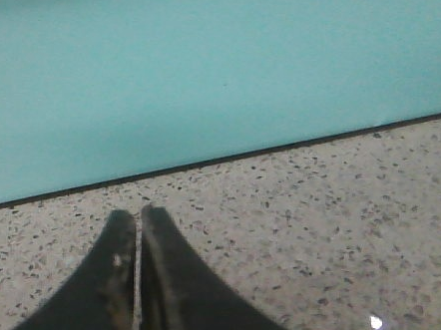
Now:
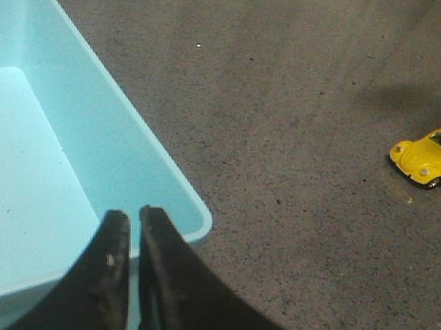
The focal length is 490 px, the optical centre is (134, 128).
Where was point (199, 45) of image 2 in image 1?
out of view
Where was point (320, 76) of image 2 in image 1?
out of view
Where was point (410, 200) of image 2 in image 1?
out of view
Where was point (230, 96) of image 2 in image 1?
out of view
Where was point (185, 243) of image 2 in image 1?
on the gripper
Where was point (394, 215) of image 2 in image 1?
out of view
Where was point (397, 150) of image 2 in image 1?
out of view
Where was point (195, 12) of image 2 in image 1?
out of view
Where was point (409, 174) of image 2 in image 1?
out of view
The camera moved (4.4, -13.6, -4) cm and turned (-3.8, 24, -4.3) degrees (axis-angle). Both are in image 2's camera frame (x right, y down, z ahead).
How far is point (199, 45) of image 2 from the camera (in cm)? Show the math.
Same point in image 1: out of view, so can't triangulate
Estimated depth ≈ 59.0 cm
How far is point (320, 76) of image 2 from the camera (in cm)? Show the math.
Same point in image 1: out of view, so can't triangulate
Estimated depth ≈ 58.7 cm
